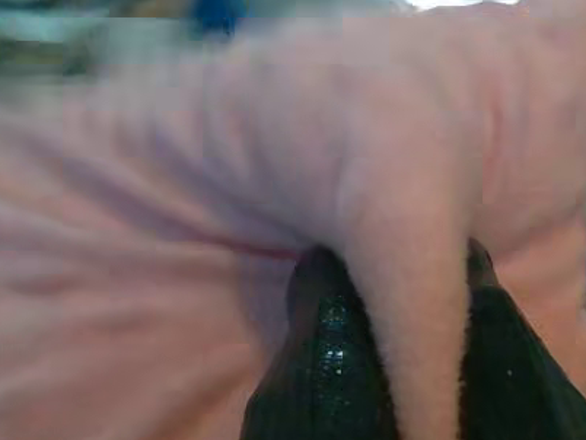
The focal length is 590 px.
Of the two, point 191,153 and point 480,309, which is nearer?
point 480,309

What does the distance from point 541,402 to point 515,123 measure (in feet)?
0.203

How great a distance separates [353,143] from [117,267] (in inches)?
2.35

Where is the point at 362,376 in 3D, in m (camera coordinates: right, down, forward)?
(0.007, 0.016, 0.061)

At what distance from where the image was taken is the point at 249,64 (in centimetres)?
11.1

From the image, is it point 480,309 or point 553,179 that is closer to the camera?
point 480,309

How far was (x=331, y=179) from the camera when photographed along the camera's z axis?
85 mm

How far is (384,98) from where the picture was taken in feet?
0.280

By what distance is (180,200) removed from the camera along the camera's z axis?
11.6cm

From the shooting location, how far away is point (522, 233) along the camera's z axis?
0.351 feet

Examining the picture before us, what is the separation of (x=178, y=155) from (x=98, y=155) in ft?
0.070

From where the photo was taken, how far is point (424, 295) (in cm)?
6.6

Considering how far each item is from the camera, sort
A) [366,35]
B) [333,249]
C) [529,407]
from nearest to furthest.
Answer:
[529,407]
[333,249]
[366,35]

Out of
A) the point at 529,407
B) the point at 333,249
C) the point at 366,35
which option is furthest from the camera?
the point at 366,35

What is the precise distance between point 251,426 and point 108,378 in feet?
0.160

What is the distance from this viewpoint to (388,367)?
0.211 ft

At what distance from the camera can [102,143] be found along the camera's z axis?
5.05 inches

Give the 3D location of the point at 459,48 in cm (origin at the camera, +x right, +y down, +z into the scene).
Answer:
(3.1, -3.2, 10.8)

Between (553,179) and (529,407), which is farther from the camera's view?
(553,179)

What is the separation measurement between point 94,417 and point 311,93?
62 millimetres

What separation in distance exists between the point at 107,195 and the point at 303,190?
0.165ft

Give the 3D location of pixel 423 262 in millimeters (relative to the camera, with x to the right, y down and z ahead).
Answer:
(15, 5, 68)

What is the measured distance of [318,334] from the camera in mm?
65
